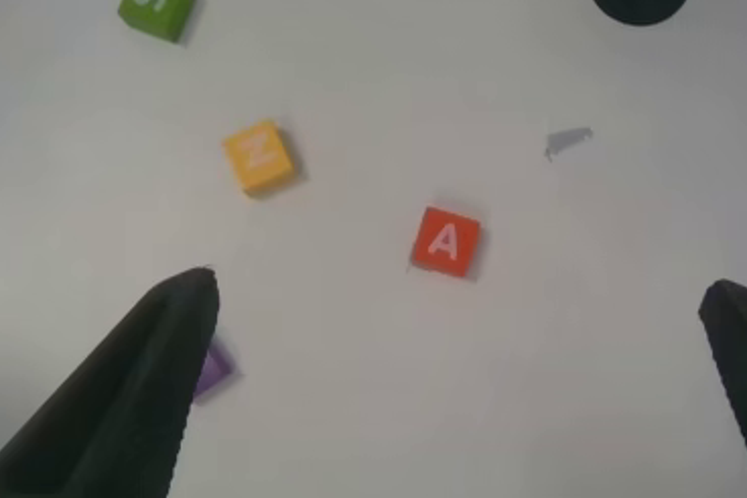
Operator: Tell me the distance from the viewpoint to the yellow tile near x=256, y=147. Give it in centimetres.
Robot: Looks like 34.3 cm.
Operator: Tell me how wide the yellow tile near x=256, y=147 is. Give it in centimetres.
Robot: It's about 2.9 cm across.
